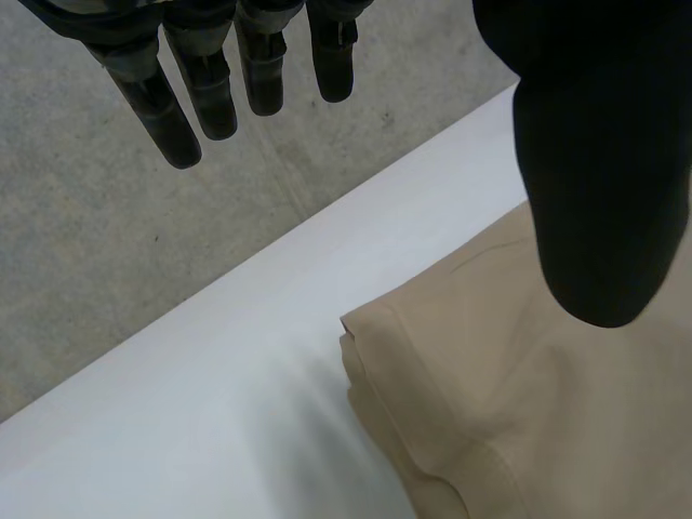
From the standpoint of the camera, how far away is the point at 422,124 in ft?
2.501

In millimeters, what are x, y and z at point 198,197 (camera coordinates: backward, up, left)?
(-616, 96, 216)

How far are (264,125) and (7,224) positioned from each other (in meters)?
0.355

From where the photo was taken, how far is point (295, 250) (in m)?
0.614

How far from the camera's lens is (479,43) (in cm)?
77.8

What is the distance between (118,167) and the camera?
1.838 feet

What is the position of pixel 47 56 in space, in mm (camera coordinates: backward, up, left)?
(-501, 246, 357)

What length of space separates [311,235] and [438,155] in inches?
9.49

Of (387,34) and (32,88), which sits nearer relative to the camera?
(32,88)

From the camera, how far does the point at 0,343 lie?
54.0 cm

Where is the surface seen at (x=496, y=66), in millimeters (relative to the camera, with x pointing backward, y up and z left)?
(-810, 378, -288)

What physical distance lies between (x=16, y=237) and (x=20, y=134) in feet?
0.412

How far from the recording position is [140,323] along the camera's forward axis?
2.014ft

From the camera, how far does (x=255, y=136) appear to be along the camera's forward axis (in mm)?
634

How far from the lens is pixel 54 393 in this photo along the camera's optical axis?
56.2 cm

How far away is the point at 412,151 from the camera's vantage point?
2.483 ft

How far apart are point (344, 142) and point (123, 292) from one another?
407 mm

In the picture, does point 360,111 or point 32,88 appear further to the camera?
point 360,111

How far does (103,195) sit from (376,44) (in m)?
0.475

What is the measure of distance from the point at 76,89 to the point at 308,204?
0.346m
